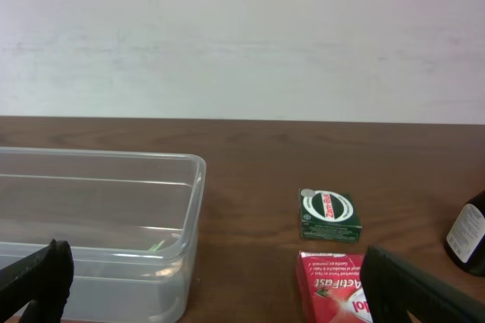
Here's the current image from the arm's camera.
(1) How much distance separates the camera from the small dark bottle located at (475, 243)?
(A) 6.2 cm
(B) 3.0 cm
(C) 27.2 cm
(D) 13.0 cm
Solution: C
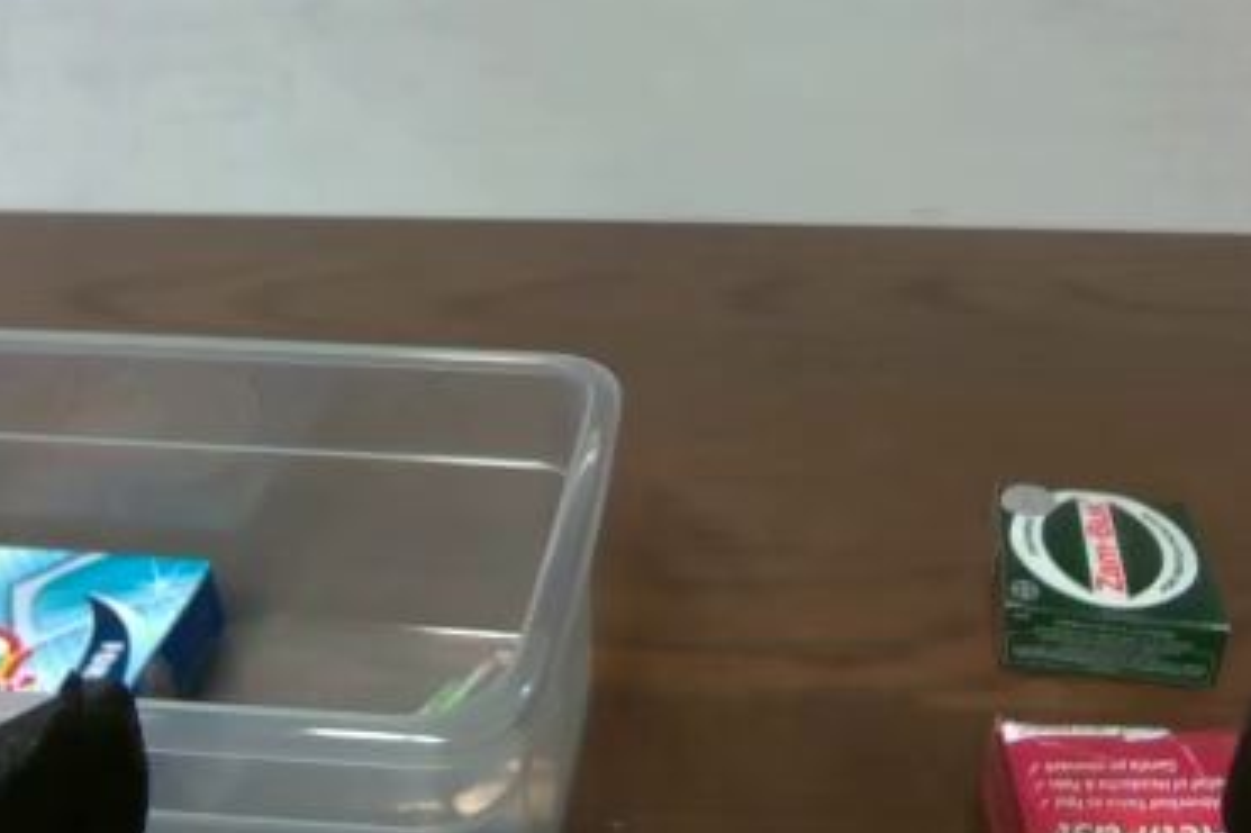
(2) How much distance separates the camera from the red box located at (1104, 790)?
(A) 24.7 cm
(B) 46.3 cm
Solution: A
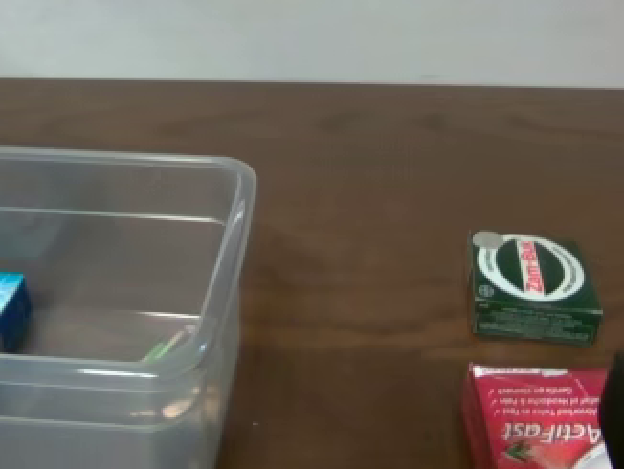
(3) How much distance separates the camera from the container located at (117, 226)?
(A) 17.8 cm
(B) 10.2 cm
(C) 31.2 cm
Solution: C
